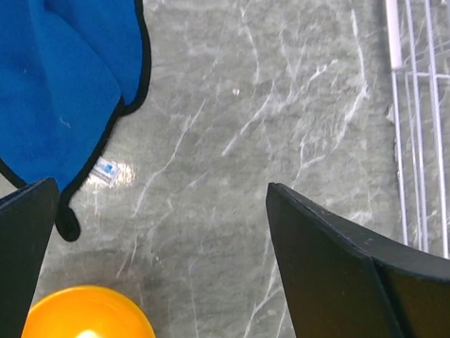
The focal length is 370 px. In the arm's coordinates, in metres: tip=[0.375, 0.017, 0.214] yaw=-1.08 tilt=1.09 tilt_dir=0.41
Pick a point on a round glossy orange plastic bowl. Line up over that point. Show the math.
Round glossy orange plastic bowl: pixel (87, 327)
Where the gripper would land: (134, 207)
Offset right in the picture ≈ -0.036 m
Offset up in the picture ≈ -0.099 m
Picture right, in the arm's axes = (cos(yaw), sin(yaw)) = (cos(-1.08), sin(-1.08)) = (0.471, -0.882)
Picture up, in the arm's axes = (-sin(yaw), cos(yaw)) = (0.882, 0.471)
Move = offset right × picture right + offset up × picture up = -0.036 × (0.471, -0.882) + (-0.099) × (0.882, 0.471) = (-0.104, -0.015) m
Goal = tip + move = (0.375, 0.017) + (-0.104, -0.015) = (0.271, 0.002) m
Distance to move = √((-0.104)² + (-0.015)²) = 0.105 m
Already lined up (within 0.02 m)? 0.105 ≥ 0.02, so no
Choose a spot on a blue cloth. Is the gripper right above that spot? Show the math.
Blue cloth: pixel (9, 15)
Where the gripper would land: (134, 207)
Offset right in the picture ≈ -0.124 m
Offset up in the picture ≈ 0.173 m
Picture right, in the arm's axes = (cos(yaw), sin(yaw)) = (cos(-1.08), sin(-1.08)) = (0.471, -0.882)
Picture up, in the arm's axes = (-sin(yaw), cos(yaw)) = (0.882, 0.471)
Move = offset right × picture right + offset up × picture up = -0.124 × (0.471, -0.882) + 0.173 × (0.882, 0.471) = (0.094, 0.191) m
Goal = tip + move = (0.375, 0.017) + (0.094, 0.191) = (0.469, 0.208) m
Distance to move = √(0.094² + 0.191²) = 0.213 m
Lined up (within 0.02 m)? 0.213 ≥ 0.02, so no
